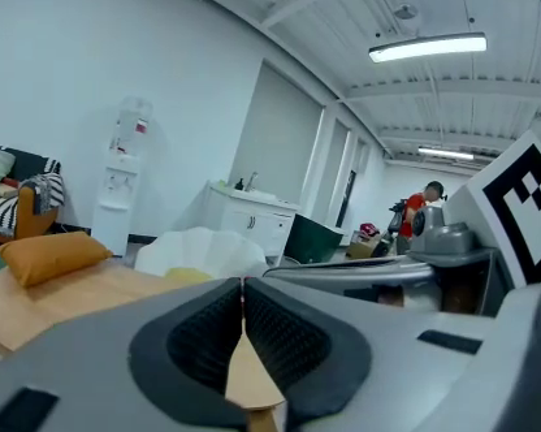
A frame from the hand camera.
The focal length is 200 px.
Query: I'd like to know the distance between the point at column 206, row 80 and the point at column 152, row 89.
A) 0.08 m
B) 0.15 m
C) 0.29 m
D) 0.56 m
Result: D
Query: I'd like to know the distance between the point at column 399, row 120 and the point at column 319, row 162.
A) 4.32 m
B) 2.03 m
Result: B
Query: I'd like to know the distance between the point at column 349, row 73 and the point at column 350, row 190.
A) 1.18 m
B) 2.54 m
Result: B
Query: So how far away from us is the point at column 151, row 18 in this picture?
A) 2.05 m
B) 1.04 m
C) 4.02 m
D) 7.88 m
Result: B
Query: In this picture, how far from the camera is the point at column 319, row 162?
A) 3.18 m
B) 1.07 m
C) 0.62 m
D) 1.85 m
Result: A
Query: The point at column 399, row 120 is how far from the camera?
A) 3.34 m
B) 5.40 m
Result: A
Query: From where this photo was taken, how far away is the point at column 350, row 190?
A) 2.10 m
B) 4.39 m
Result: B
